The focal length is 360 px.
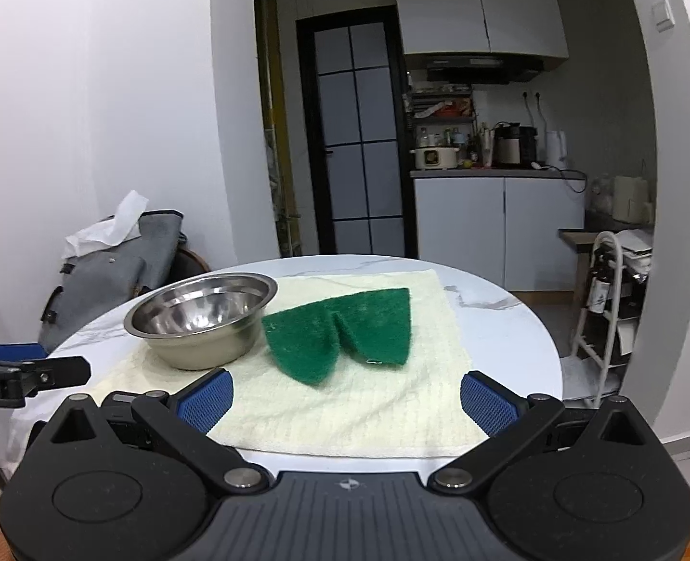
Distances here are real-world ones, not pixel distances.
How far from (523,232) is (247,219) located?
1475 millimetres

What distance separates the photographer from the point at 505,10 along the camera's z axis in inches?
55.43

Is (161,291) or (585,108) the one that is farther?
(585,108)

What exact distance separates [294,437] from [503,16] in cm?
217.2

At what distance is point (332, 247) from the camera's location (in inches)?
99.90

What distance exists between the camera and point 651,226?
129.1 cm

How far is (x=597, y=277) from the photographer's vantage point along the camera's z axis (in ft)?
3.047

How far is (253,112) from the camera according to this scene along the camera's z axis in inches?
33.67

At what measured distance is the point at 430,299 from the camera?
0.388 meters

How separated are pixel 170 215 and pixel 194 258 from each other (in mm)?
111

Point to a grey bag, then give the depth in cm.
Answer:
(113,270), 62.9 cm

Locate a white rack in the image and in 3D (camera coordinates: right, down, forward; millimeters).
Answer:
[613,316], at (823, 104, 870)

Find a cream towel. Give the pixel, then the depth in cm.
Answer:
(354, 405), 22.9 cm

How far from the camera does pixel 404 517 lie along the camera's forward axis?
44 millimetres

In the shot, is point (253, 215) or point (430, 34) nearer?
point (253, 215)

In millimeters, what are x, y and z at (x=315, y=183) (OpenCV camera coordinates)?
(-201, -651, 2353)

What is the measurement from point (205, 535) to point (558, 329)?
74.59 inches

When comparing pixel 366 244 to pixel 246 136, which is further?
pixel 366 244

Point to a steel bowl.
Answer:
(203, 321)

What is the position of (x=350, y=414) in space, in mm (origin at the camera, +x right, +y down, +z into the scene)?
(4, 86, 220)

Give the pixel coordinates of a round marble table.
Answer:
(503, 308)

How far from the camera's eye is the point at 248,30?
0.782 meters
